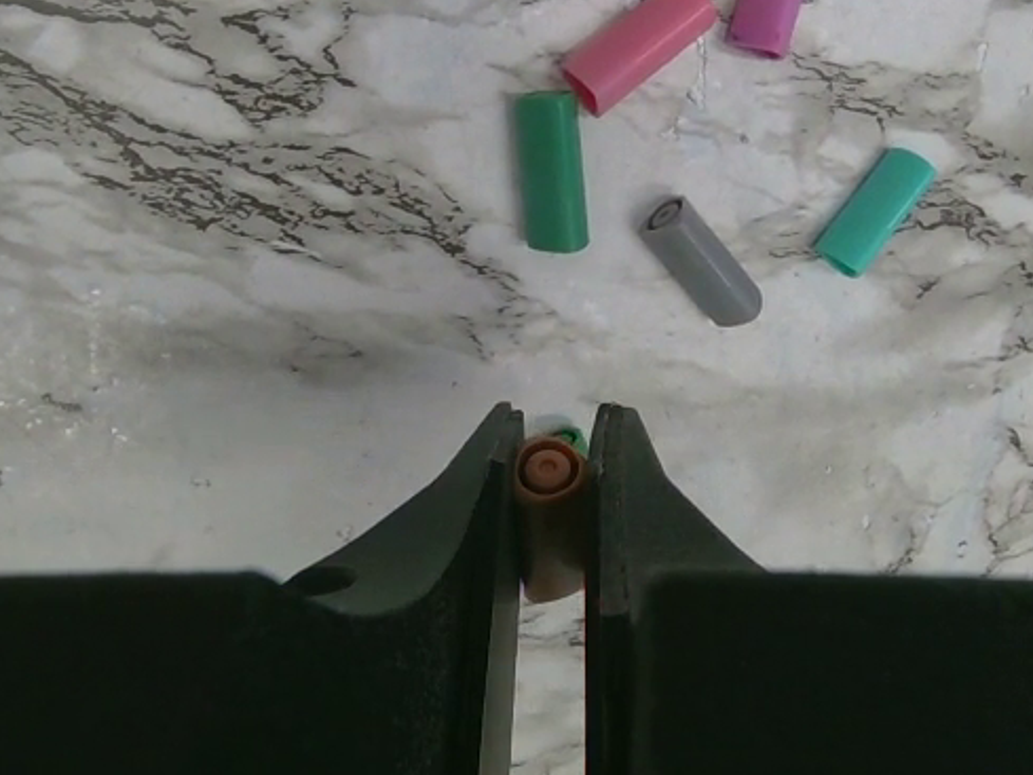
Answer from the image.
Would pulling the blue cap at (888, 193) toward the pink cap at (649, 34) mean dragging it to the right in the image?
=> No
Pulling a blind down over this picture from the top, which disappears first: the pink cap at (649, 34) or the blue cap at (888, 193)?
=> The pink cap
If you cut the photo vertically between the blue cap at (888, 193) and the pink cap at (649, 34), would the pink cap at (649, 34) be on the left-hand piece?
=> Yes
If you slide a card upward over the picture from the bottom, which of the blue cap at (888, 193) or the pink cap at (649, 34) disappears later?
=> The pink cap
